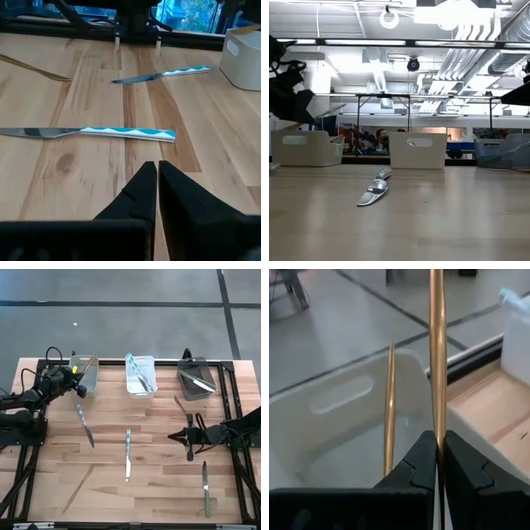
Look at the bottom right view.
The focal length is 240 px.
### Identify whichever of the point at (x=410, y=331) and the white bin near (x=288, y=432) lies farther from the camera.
the point at (x=410, y=331)

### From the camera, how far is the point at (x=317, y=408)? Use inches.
8.3 inches

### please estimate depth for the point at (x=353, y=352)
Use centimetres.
197.1 centimetres

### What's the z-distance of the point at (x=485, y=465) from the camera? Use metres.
0.069 metres

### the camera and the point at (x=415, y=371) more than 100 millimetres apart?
yes

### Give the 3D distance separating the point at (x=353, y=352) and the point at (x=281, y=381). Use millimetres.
573 millimetres

